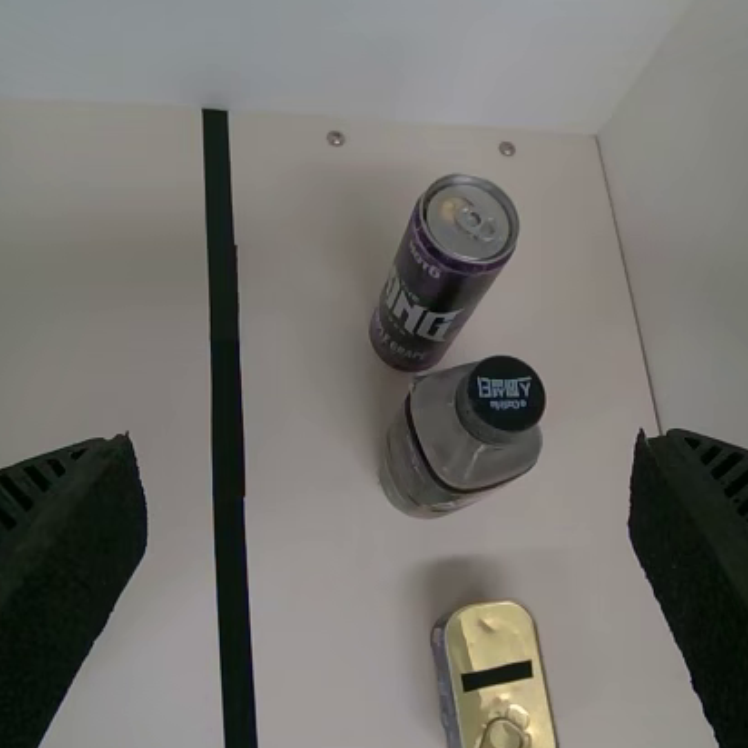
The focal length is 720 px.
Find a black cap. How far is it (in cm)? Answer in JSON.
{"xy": [503, 389], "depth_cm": 33.0}
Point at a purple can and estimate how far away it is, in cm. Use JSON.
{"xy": [460, 236], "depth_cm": 36.8}
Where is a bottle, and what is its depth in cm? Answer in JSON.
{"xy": [463, 436], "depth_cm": 34.2}
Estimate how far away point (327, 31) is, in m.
0.47
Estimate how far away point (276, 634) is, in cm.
42.6
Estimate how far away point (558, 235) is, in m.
0.57
